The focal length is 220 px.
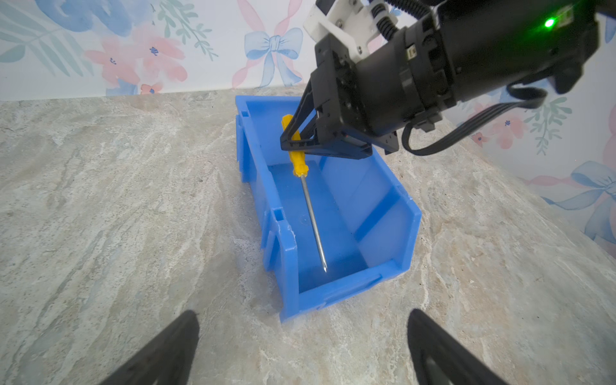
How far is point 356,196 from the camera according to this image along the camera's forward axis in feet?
0.99

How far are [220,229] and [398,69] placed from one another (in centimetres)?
25.1

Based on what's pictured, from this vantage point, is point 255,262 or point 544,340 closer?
point 255,262

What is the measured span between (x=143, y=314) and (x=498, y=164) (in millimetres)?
748

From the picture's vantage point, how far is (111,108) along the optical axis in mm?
360

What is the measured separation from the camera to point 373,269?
0.24m

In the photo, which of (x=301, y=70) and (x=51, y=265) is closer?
(x=51, y=265)

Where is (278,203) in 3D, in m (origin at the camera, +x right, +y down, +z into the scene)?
(-0.021, 0.005, 0.187)

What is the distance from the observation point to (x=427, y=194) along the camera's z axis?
414mm

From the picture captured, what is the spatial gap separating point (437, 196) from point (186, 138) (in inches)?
18.39

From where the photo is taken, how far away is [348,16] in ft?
0.61

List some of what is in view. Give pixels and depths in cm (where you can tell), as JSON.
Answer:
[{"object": "screwdriver", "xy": [310, 203]}, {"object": "blue bin", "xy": [376, 200], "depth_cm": 26.6}]

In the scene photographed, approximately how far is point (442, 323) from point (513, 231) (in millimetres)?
276

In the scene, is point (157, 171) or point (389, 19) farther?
point (157, 171)

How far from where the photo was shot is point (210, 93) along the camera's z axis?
1.453ft

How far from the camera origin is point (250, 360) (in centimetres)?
21.1

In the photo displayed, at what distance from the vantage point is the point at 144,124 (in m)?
0.35

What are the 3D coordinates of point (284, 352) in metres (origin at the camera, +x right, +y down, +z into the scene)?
(-0.019, 0.149, 0.221)
